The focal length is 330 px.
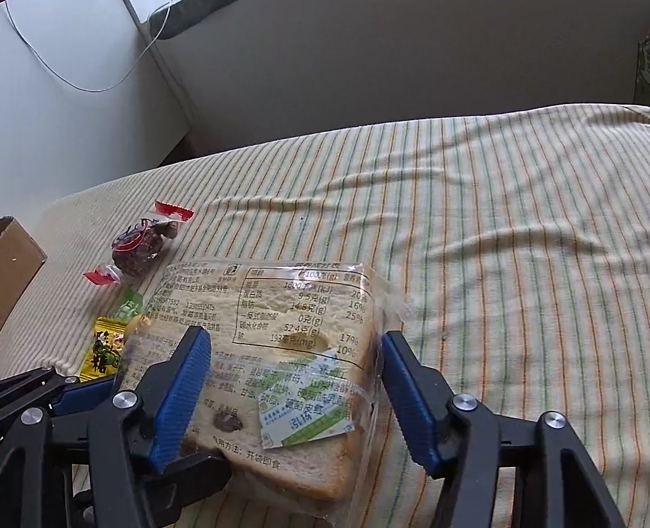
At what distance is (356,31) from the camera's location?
1.625ft

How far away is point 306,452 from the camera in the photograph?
90 mm

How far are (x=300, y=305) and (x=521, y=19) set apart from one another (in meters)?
0.64

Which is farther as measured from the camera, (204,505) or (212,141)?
(212,141)

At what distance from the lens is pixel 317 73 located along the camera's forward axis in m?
0.58

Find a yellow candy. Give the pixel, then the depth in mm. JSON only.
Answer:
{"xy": [105, 353], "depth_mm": 156}

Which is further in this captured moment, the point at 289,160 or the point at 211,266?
the point at 289,160

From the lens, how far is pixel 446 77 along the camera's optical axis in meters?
0.53

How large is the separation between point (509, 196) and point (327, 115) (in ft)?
1.84

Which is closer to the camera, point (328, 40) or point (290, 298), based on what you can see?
point (290, 298)

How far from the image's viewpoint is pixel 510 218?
15.6cm

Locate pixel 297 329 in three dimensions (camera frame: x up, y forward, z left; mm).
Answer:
(-23, 114, 9)

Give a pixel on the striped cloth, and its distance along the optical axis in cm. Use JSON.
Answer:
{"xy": [533, 233], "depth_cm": 14.6}

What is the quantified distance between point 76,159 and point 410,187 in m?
0.57

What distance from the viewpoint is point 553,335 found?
0.372ft

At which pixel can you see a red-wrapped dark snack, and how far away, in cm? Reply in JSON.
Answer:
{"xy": [143, 244], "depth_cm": 19.5}

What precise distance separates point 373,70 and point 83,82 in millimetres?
556

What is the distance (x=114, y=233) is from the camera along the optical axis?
0.26m

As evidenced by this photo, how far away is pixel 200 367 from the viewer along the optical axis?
10.1 centimetres

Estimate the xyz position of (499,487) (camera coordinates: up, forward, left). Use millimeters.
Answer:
(-76, 84, -62)
